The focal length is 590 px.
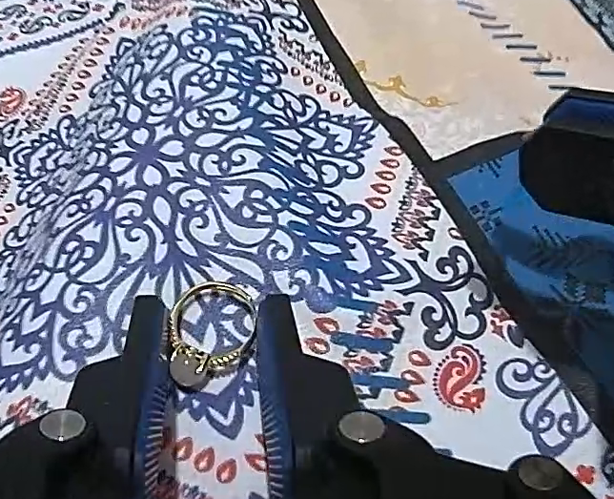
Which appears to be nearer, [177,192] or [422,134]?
[177,192]

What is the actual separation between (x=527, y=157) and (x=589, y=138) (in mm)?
14

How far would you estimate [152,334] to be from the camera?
0.353 ft

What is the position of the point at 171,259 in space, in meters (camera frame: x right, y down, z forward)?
(-0.032, 0.003, 0.136)

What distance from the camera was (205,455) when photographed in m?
0.117

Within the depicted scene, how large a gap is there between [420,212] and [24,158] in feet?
0.436

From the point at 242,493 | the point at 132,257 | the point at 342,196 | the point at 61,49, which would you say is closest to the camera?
the point at 242,493

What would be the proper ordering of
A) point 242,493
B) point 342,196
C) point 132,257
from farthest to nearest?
point 342,196, point 132,257, point 242,493

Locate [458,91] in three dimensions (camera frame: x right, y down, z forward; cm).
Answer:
(5.6, -5.6, 20.4)

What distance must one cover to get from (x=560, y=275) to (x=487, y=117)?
0.209ft

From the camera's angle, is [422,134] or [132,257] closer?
[132,257]

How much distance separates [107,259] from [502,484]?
0.099 m

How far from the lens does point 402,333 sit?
5.46 inches

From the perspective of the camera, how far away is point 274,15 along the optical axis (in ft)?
0.657

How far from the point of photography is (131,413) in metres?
0.085

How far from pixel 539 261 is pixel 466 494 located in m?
0.093

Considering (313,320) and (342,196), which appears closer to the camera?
(313,320)

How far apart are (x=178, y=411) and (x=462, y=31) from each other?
211mm

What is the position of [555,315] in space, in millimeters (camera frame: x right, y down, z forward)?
(64, 18, 141)

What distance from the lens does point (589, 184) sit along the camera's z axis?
100 mm

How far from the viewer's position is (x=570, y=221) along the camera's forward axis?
0.522 ft

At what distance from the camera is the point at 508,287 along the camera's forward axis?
0.487 feet

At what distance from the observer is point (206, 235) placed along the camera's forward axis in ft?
0.465
